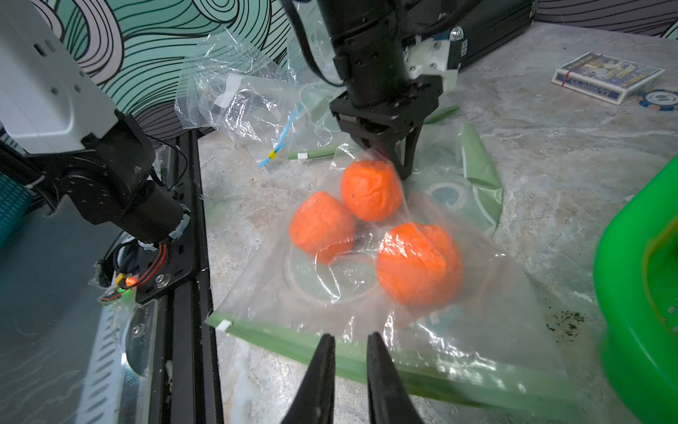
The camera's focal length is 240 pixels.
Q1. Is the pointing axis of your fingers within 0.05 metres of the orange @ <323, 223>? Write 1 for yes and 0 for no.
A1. 1

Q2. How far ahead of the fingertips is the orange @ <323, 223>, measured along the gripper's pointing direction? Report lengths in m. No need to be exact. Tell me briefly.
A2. 0.13 metres in the pointing direction.

